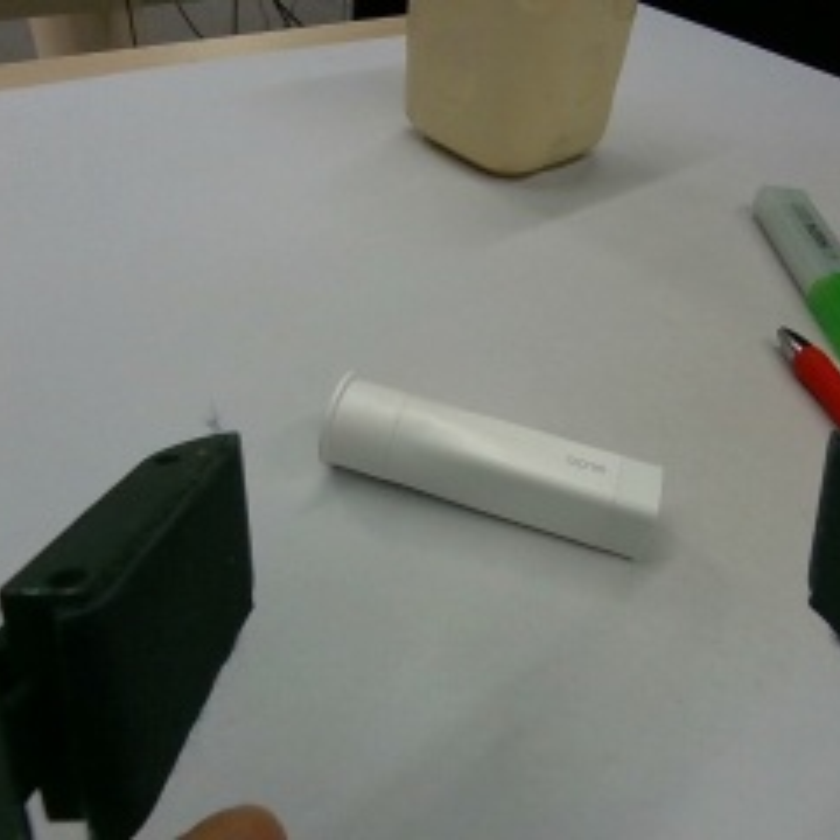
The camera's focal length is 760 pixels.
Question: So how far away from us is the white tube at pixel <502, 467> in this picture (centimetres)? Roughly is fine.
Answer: 19 cm.

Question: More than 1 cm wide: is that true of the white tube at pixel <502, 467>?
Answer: Yes.

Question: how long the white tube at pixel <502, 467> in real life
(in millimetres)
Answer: 88 mm.

